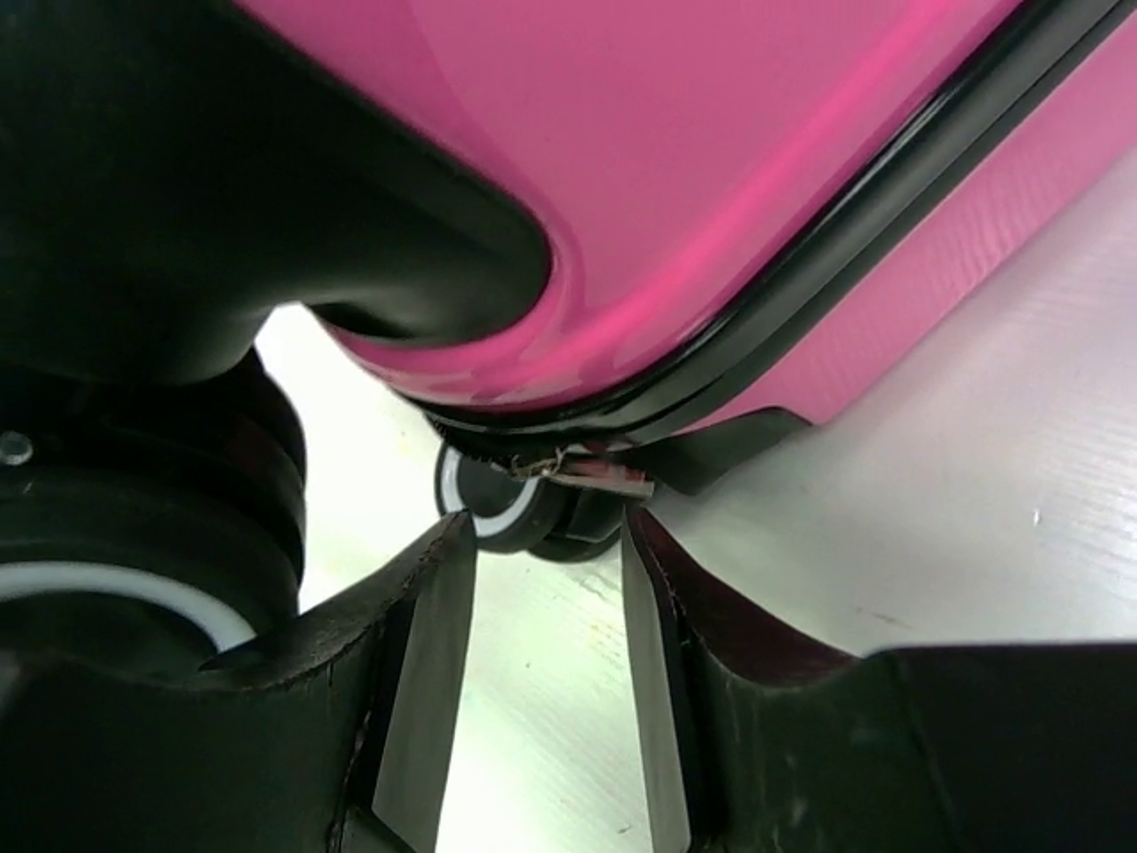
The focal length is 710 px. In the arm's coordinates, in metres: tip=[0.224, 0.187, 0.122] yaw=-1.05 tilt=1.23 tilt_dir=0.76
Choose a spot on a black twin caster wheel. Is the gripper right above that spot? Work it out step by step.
Black twin caster wheel: pixel (539, 516)
Spot straight below the gripper: (732, 560)
Offset right in the image ≈ -0.038 m
Offset up in the image ≈ 0.012 m
Image right, in the arm's axes = (cos(yaw), sin(yaw)) = (cos(-1.05), sin(-1.05)) = (0.498, -0.867)
Image up, in the arm's axes = (-sin(yaw), cos(yaw)) = (0.867, 0.498)
Move = offset right · image right + offset up · image up = -0.038 · (0.498, -0.867) + 0.012 · (0.867, 0.498) = (-0.009, 0.039) m
New position = tip + move = (0.224, 0.187) + (-0.009, 0.039) = (0.215, 0.226) m
Length of the move = √((-0.009)² + 0.039²) = 0.040 m
Lined up (within 0.02 m)? 0.040 ≥ 0.02, so no
